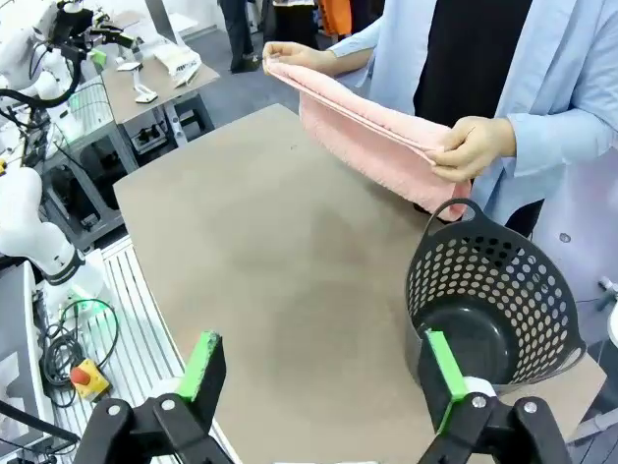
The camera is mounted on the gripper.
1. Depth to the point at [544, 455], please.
I'd estimate 6.2 centimetres.
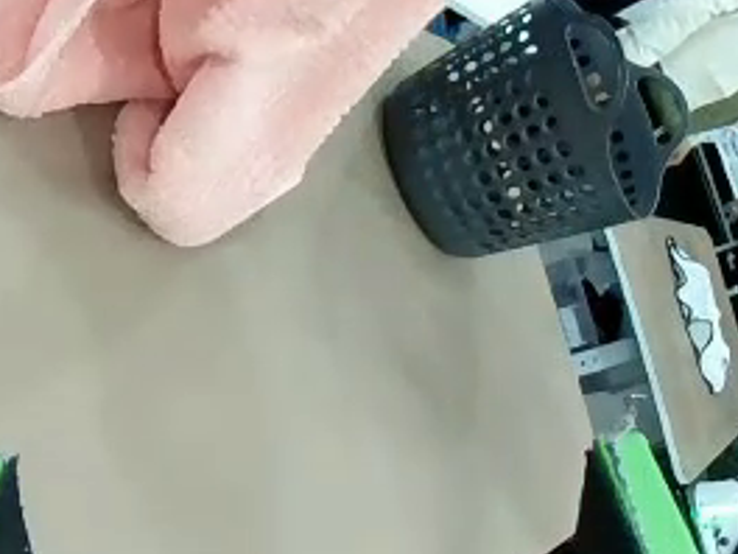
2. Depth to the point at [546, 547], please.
I'd estimate 99.1 centimetres.
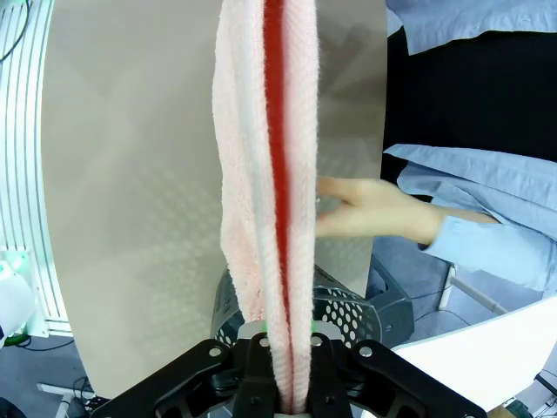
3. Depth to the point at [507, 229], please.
I'd estimate 32.0 centimetres.
